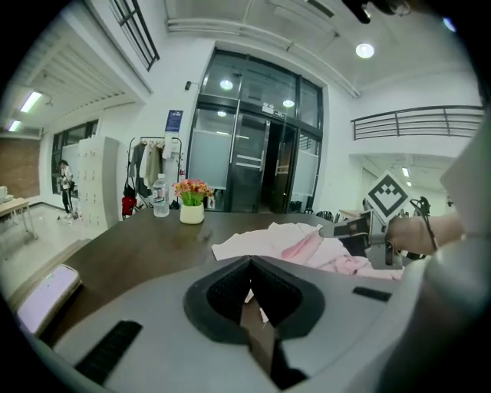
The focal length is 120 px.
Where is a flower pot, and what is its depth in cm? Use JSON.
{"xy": [192, 215], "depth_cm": 45.9}
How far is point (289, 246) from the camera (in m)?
0.372
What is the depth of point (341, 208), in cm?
334.1
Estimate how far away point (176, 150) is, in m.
1.858
